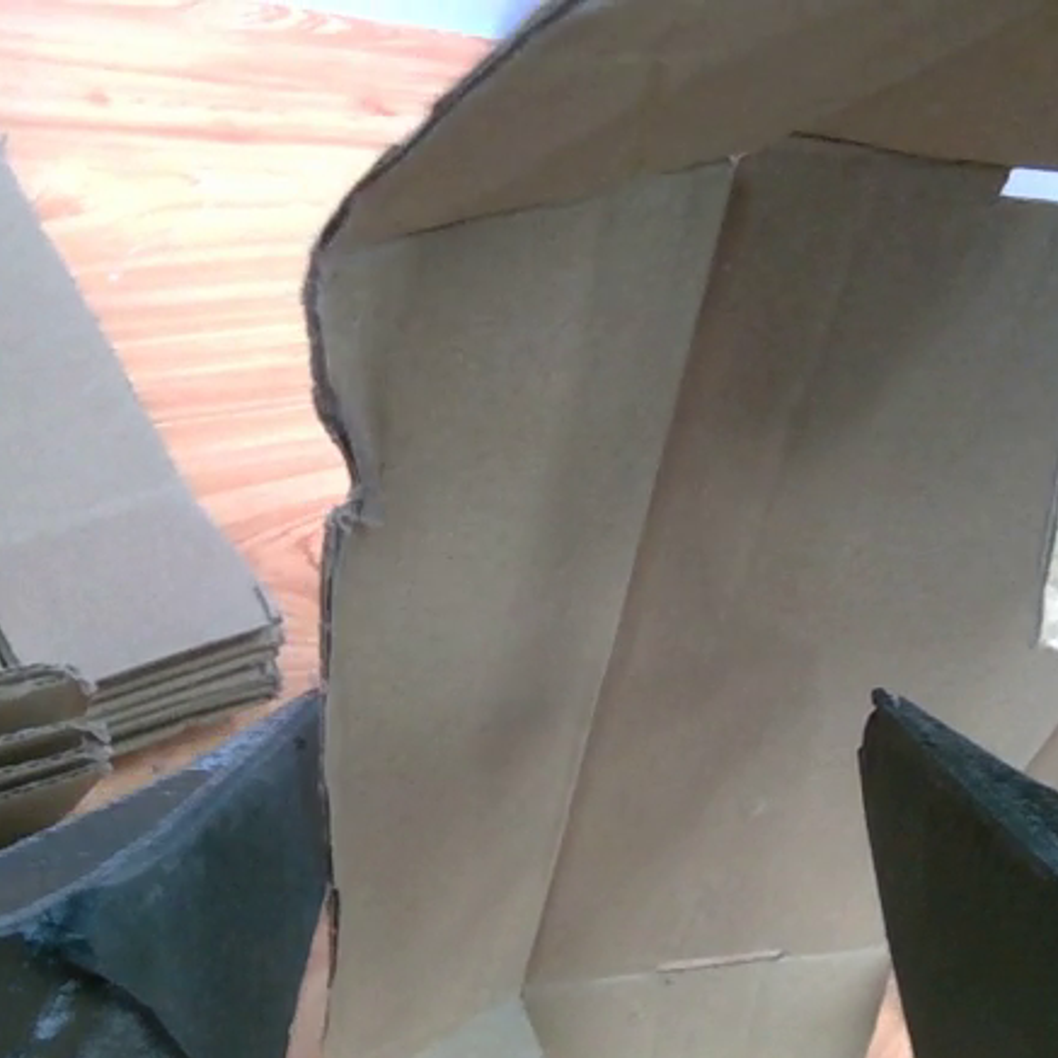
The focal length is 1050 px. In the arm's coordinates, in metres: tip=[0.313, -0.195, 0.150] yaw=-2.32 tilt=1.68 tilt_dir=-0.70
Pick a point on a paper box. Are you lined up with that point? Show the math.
Paper box: at (737, 369)
Spot straight below the gripper: (403, 975)
Error right in the picture ≈ -0.004 m
Error up in the picture ≈ 0.025 m
Picture right, in the arm's axes = (cos(yaw), sin(yaw)) = (cos(-2.32), sin(-2.32)) = (-0.681, -0.732)
Picture up, in the arm's axes = (-sin(yaw), cos(yaw)) = (0.732, -0.681)
Move = error right * picture right + error up * picture up = -0.004 * (-0.681, -0.732) + 0.025 * (0.732, -0.681) = (0.021, -0.014) m
Goal = tip + move = (0.313, -0.195) + (0.021, -0.014) = (0.334, -0.209) m
Distance to move = sqrt(0.021^2 + (-0.014)^2) = 0.025 m
Lined up (within 0.02 m)? 0.025 >= 0.02, so no
